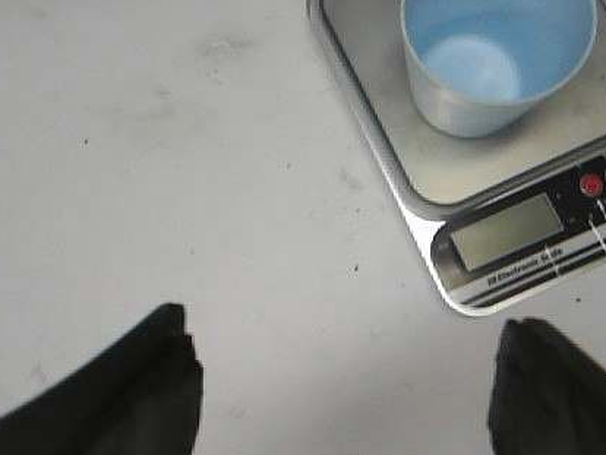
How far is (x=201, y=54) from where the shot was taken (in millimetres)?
407

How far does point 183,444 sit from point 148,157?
29.8cm

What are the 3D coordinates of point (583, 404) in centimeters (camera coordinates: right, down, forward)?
(3.5, 2.2, 8.8)

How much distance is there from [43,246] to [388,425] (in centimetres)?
20.3

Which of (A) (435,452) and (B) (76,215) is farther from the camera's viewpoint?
(B) (76,215)

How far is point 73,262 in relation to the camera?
1.283ft

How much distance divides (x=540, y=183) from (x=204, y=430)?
0.691 ft

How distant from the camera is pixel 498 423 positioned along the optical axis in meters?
0.116

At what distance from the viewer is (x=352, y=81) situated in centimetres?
36.1

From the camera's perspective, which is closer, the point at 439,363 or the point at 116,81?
the point at 439,363

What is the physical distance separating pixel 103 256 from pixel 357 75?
0.539 feet

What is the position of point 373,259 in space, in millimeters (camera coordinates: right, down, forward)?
(38, 17, 380)

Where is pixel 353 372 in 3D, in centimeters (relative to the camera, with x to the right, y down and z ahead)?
(2.6, 7.4, 37.0)

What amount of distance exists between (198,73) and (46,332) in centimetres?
15.9

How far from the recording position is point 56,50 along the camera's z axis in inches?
16.25

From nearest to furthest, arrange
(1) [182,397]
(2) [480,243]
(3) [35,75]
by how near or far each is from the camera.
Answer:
(1) [182,397] → (2) [480,243] → (3) [35,75]

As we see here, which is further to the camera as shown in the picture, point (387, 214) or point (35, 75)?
point (35, 75)

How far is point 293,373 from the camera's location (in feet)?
1.220

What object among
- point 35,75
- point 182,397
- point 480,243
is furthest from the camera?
point 35,75

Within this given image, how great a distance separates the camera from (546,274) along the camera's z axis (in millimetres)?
352

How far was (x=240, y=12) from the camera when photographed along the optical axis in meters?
0.410

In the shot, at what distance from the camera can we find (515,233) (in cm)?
35.6

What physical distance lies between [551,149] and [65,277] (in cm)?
25.8
